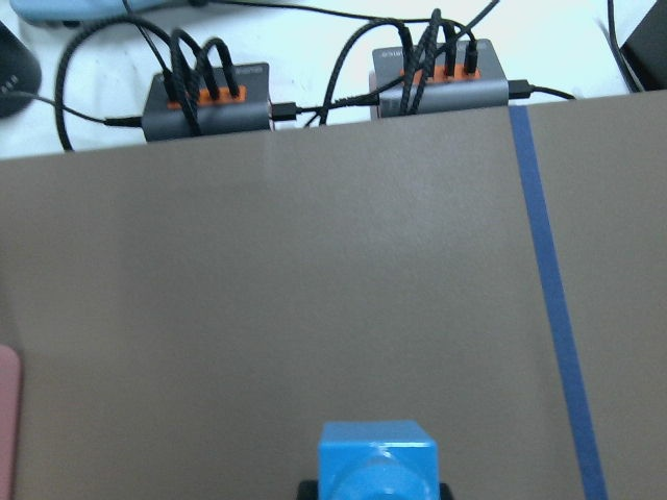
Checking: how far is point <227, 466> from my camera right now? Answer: 22.1 centimetres
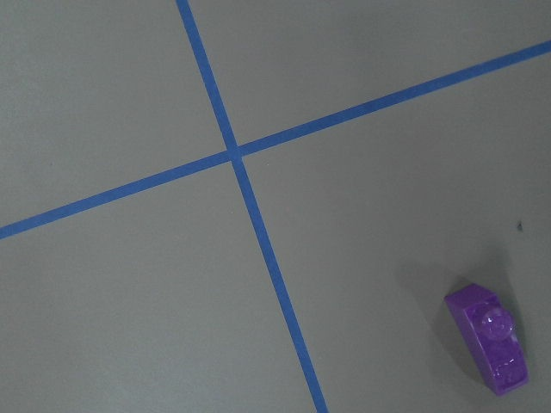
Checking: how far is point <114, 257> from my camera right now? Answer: 36.4 centimetres
